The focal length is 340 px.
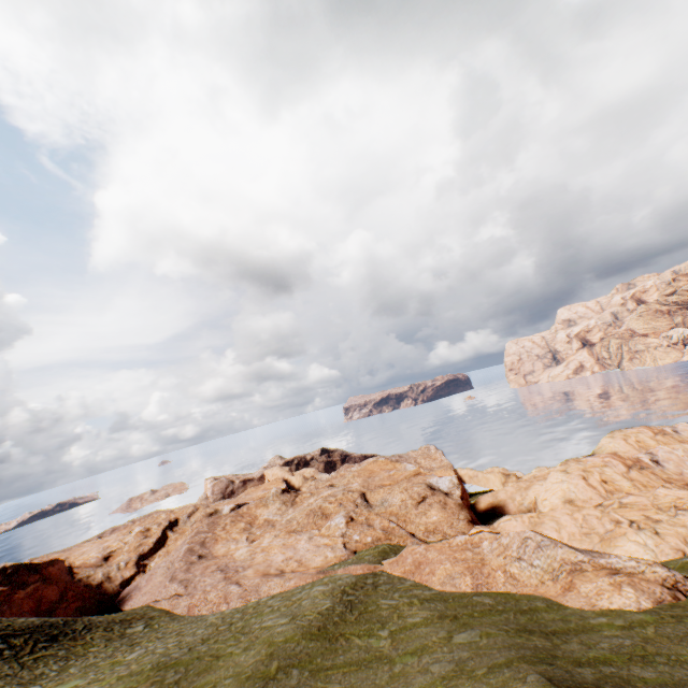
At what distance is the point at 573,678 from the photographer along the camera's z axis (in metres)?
9.22

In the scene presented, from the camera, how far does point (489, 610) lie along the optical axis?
16891 mm

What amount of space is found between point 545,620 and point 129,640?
2719cm

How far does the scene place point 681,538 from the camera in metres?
20.9

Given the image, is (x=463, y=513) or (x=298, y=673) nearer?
(x=298, y=673)

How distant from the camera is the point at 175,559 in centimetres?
4300

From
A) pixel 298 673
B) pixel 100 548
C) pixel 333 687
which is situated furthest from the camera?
pixel 100 548

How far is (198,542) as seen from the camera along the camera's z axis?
1802 inches

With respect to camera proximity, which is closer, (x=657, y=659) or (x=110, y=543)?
(x=657, y=659)

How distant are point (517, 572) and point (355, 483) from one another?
37.6 metres

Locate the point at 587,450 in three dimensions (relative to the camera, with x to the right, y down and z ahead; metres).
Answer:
(52.47, 23.05, 74.12)

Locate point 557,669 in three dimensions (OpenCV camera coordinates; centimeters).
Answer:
(624, 950, 1005)

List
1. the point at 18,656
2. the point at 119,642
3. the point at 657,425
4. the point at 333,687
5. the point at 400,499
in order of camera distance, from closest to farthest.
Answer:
1. the point at 333,687
2. the point at 18,656
3. the point at 119,642
4. the point at 400,499
5. the point at 657,425

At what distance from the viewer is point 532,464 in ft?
244

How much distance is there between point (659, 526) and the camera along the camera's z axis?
22125 millimetres

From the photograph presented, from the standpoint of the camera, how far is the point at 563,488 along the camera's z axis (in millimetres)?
31594

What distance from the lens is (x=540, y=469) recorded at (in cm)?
6562

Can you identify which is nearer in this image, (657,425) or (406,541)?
(406,541)

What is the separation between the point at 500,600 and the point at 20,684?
26.8 meters

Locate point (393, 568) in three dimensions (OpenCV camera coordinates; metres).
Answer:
(3.81, 17.07, 26.20)

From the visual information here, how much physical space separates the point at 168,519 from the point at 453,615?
211 feet

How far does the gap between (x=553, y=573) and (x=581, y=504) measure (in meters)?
14.1

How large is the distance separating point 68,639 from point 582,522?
122 ft
